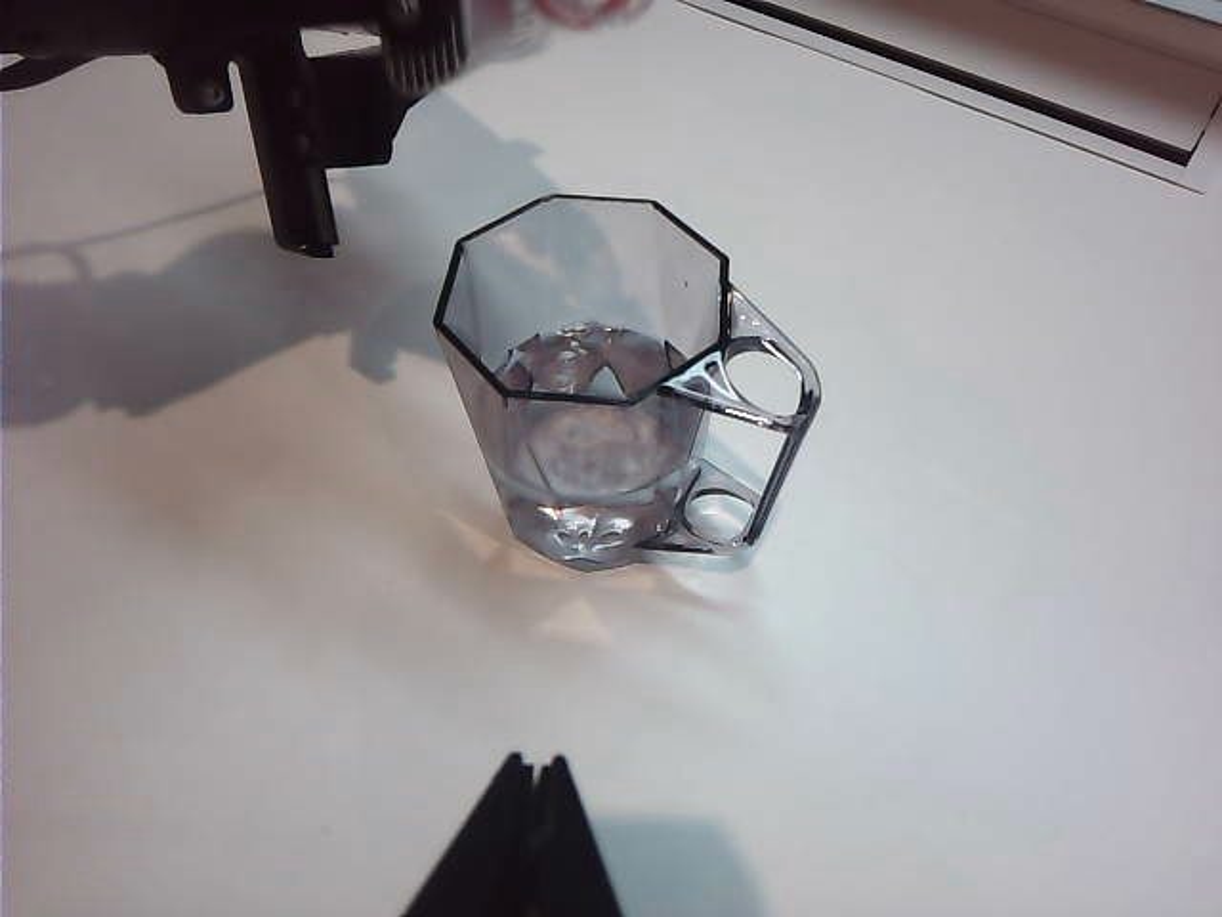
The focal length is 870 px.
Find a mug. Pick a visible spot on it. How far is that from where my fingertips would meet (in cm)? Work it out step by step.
Where the fingertips would meet: at (540, 794), depth ~ 9.6 cm
Mug: at (592, 323), depth ~ 28.3 cm
Ahead = object depth - fingertip depth = 28.3 - 9.6 = 18.7 cm
Right of the fingertips ~ -0.1 cm
Down from the fingertips ~ -8.0 cm
Distance = sqrt(ahead**2 + right**2 + down**2) = sqrt(18.7**2 + (-0.1)**2 + (-8.0)**2) = 20.3 cm
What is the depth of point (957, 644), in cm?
28.1
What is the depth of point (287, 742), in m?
0.262
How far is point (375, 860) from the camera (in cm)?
24.3
